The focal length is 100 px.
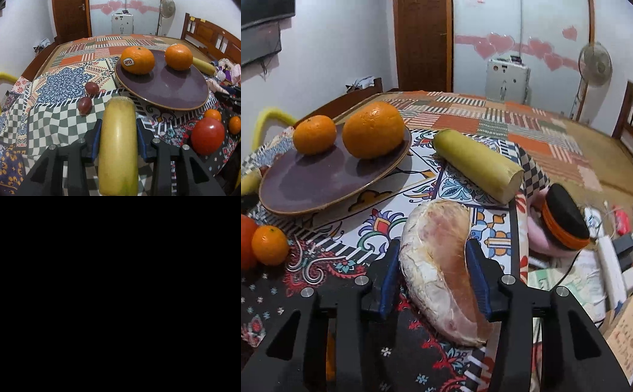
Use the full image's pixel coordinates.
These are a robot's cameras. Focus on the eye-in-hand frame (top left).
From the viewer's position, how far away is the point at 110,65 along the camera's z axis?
23.2 cm

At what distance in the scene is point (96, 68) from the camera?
226 millimetres

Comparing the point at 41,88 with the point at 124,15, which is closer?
the point at 41,88

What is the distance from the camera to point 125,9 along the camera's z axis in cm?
138.5

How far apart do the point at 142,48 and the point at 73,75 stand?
0.522 ft

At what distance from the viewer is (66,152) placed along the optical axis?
0.064 meters

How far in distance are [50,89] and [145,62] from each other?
0.199m

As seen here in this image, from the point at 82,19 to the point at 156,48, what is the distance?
2.142 meters

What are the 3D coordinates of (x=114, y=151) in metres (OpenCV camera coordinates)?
(-0.006, 0.047, 0.080)

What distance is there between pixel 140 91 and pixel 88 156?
0.369 feet

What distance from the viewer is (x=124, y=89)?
174 mm

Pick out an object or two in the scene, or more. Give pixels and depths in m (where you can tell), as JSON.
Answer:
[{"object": "standing fan", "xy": [167, 8]}, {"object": "wooden door", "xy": [70, 14]}, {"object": "patchwork tablecloth", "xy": [66, 81], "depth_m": 0.194}, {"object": "white appliance", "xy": [122, 23], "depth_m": 1.326}]

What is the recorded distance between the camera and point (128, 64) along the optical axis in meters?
0.159

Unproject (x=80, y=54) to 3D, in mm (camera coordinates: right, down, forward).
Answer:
(-322, -348, 706)

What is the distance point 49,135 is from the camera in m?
0.109

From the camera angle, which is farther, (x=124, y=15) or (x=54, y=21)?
(x=54, y=21)

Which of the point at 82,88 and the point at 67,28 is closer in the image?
the point at 82,88

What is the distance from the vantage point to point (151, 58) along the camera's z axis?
0.522 feet
